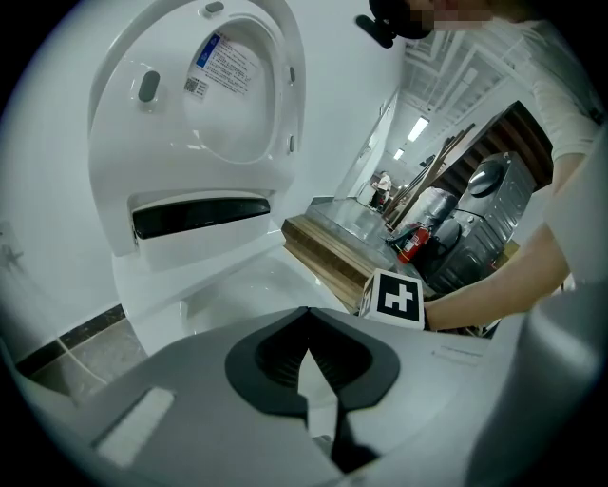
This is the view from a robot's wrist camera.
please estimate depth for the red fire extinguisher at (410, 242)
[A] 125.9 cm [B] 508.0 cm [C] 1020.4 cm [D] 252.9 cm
[A]
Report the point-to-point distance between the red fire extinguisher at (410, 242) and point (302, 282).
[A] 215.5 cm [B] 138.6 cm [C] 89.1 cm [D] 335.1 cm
[B]
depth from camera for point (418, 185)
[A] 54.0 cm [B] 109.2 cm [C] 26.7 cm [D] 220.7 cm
[D]
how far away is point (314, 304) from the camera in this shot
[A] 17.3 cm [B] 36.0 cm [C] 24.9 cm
[B]
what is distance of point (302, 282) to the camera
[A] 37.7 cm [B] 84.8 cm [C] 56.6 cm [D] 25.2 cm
[A]
